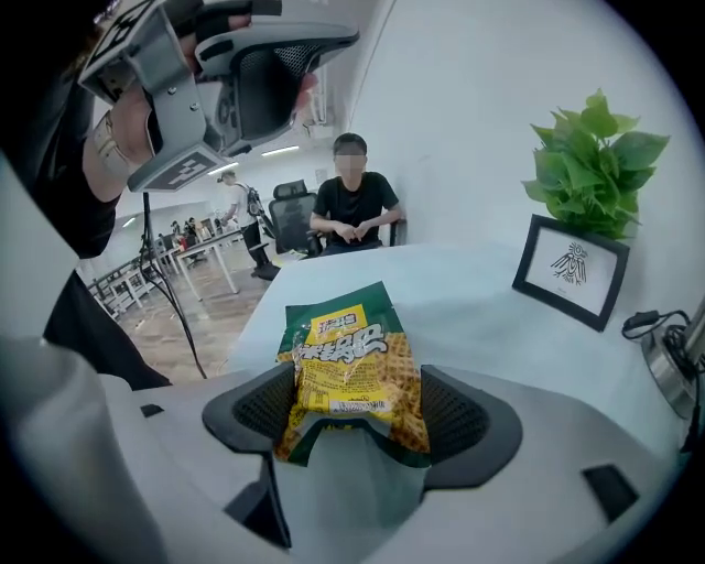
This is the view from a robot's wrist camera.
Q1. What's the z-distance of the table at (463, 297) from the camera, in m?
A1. ~0.193 metres

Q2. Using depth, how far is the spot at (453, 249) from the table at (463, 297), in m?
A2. ~0.201 metres

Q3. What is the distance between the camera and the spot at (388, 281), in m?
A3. ~0.252 metres

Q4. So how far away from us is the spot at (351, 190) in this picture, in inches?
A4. ~35.4 inches

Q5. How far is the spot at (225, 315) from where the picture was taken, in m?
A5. ~1.562 metres

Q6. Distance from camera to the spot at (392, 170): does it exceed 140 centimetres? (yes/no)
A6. no

